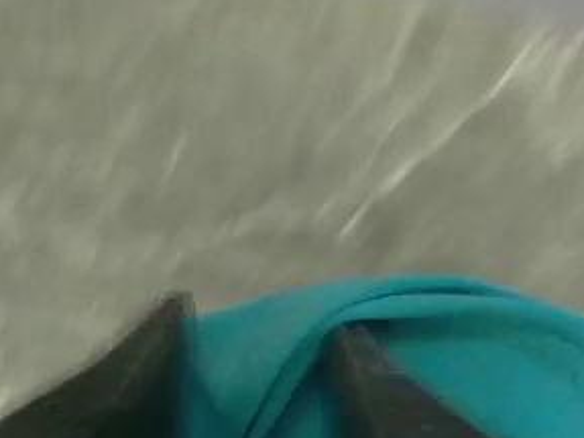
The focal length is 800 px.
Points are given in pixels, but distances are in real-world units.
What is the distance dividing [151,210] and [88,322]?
0.203 ft

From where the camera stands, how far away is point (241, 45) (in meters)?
0.43

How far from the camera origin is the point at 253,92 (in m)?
0.42

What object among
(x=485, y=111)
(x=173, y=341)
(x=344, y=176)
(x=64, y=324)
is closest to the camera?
(x=173, y=341)

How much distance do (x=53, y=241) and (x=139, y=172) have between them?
0.175 ft

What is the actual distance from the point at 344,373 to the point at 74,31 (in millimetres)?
344

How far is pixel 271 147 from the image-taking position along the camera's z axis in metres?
0.41

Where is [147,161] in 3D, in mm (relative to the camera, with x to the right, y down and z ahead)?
(-72, -28, 395)

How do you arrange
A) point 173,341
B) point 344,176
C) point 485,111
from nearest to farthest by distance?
point 173,341
point 344,176
point 485,111

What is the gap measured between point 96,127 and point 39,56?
48mm

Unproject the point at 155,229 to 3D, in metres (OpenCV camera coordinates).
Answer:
(-0.066, 0.005, 0.385)

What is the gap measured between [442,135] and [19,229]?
0.23 metres

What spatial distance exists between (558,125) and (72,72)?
0.27m

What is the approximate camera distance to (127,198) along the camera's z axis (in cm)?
38.7

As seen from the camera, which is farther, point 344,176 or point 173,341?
point 344,176

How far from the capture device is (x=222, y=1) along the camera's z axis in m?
0.43

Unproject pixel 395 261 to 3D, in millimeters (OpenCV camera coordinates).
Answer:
(53, 22, 406)

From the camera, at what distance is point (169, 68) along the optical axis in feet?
1.36

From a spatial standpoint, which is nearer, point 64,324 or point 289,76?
point 64,324

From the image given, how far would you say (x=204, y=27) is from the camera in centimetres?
42.5

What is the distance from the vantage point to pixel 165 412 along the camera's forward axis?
11.0 cm

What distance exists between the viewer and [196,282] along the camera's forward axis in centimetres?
38.1
